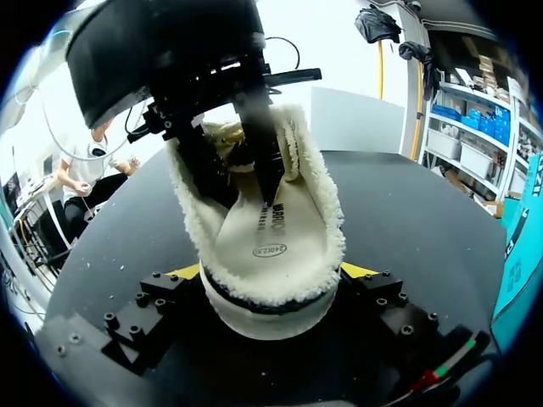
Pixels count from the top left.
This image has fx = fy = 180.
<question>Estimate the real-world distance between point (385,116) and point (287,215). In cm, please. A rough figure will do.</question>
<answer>I'd say 42 centimetres.</answer>
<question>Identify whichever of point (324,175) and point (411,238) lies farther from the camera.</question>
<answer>Point (411,238) is more distant.</answer>
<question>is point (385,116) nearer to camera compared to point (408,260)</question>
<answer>no</answer>
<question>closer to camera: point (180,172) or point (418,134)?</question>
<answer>Point (180,172), by the look of it.</answer>
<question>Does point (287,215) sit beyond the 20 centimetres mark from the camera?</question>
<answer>no</answer>
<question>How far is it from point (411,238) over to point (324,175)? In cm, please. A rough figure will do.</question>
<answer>Straight line: 12 centimetres.</answer>
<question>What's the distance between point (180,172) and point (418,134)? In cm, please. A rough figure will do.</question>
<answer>I'd say 223 centimetres.</answer>
